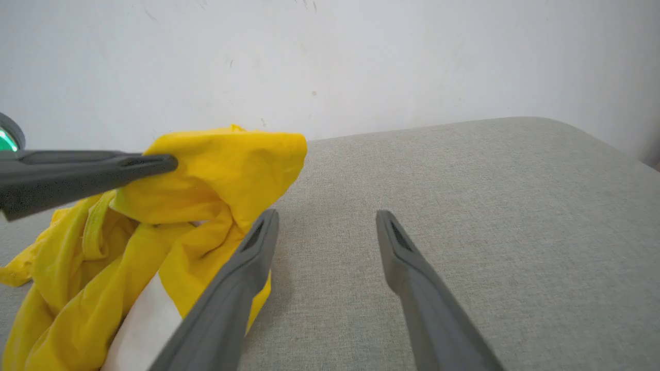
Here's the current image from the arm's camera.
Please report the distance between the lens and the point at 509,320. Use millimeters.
169
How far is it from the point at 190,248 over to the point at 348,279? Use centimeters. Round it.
12
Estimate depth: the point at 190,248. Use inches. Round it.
7
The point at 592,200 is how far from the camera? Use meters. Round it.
0.25
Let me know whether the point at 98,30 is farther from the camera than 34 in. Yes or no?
No
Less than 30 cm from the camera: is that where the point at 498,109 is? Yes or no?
No
